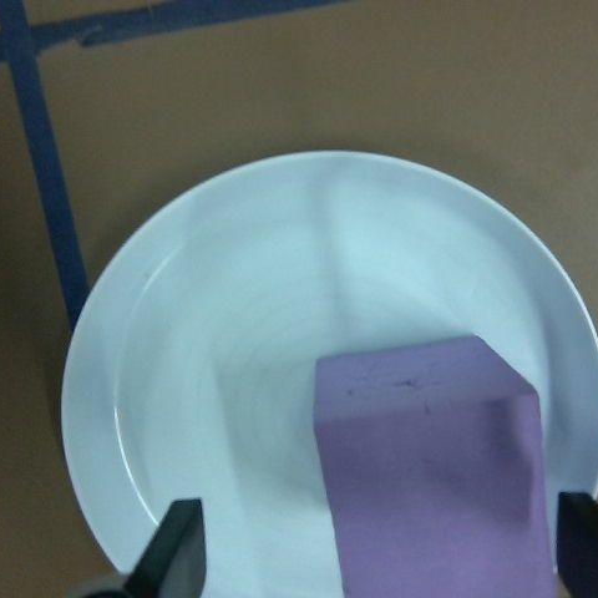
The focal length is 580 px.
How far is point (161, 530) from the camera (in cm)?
12.8
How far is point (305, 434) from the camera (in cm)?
21.3
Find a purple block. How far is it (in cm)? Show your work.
Position in the image: (429, 429)
Opposite edges: (326, 484), (542, 464)
Size in the image = √((542 − 326)² + (484 − 464)²) = 217 px
Physical size ≈ 5.6 cm
Depth = focal length × physical size ÷ size in the image = 580 × 5.6 ÷ 217 = 15.0 cm
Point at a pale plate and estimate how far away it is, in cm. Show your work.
Position in the image: (299, 258)
Opposite edges: (66, 455), (574, 289)
Size in the image = √((574 − 66)² + (455 − 289)²) = 534 px
Physical size ≈ 18.3 cm
Depth = focal length × physical size ÷ size in the image = 580 × 18.3 ÷ 534 = 19.9 cm
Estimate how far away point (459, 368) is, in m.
0.173
